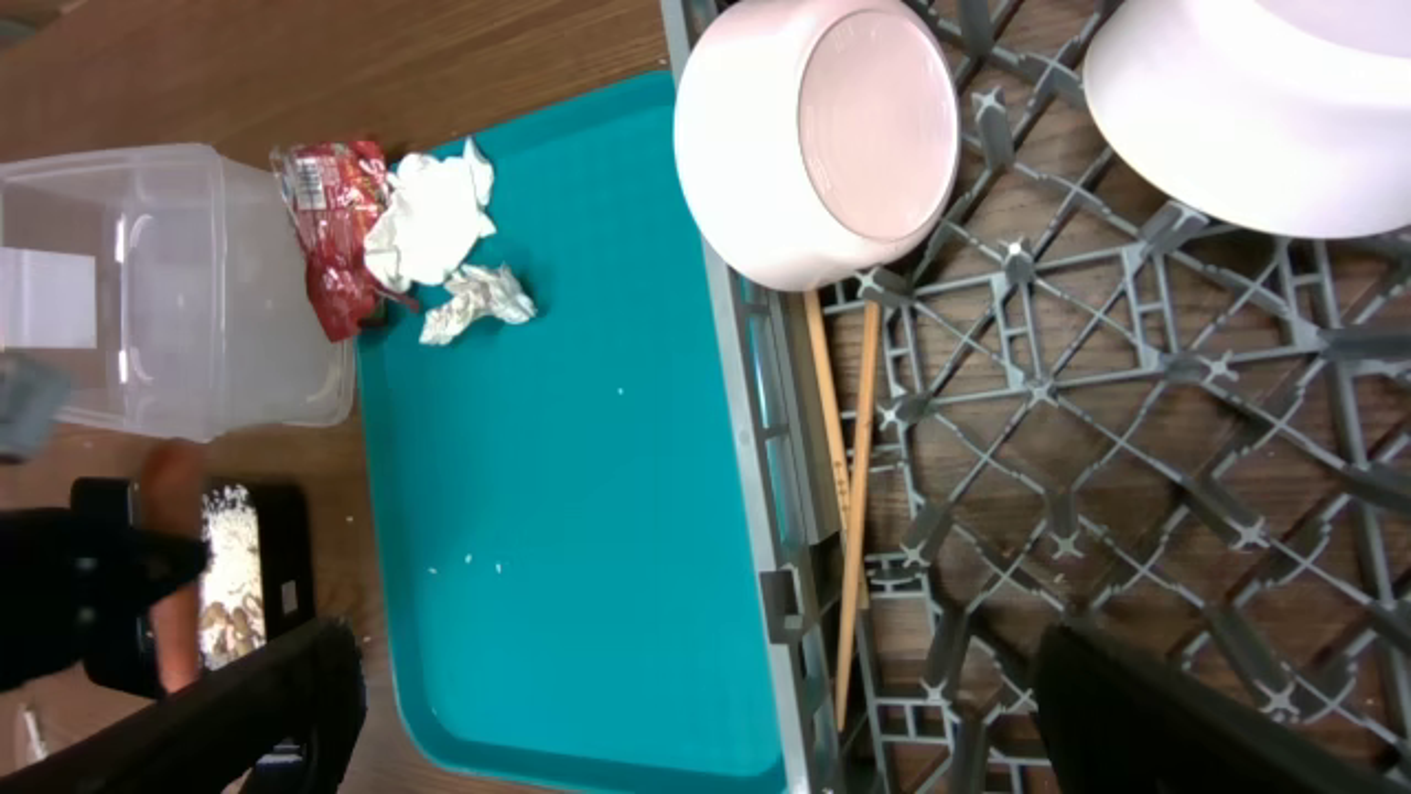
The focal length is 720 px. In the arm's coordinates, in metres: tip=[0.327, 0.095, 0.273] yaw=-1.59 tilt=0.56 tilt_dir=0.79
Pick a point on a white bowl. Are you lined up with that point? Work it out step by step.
White bowl: at (816, 98)
Spot straight below the gripper: (937, 438)
Error right in the picture ≈ -0.027 m
Error up in the picture ≈ 0.126 m
Picture right, in the arm's axes = (cos(yaw), sin(yaw)) = (cos(-1.59), sin(-1.59)) = (-0.019, -1.000)
Picture up, in the arm's axes = (-sin(yaw), cos(yaw)) = (1.000, -0.019)
Move = error right * picture right + error up * picture up = -0.027 * (-0.019, -1.000) + 0.126 * (1.000, -0.019) = (0.127, 0.025) m
Target = tip + move = (0.327, 0.095) + (0.127, 0.025) = (0.454, 0.120) m
Distance to move = sqrt(0.127^2 + 0.025^2) = 0.129 m
Lined up (within 0.02 m)? 0.129 >= 0.02, so no
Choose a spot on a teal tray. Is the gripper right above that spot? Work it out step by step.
Teal tray: at (580, 664)
Spot straight below the gripper: (937, 438)
Error right in the picture ≈ -0.209 m
Error up in the picture ≈ -0.154 m
Picture right, in the arm's axes = (cos(yaw), sin(yaw)) = (cos(-1.59), sin(-1.59)) = (-0.019, -1.000)
Picture up, in the arm's axes = (-sin(yaw), cos(yaw)) = (1.000, -0.019)
Move = error right * picture right + error up * picture up = -0.209 * (-0.019, -1.000) + (-0.154) * (1.000, -0.019) = (-0.150, 0.212) m
Target = tip + move = (0.327, 0.095) + (-0.150, 0.212) = (0.177, 0.307) m
Distance to move = sqrt((-0.150)^2 + 0.212^2) = 0.260 m
Lined up (within 0.02 m)? 0.260 >= 0.02, so no
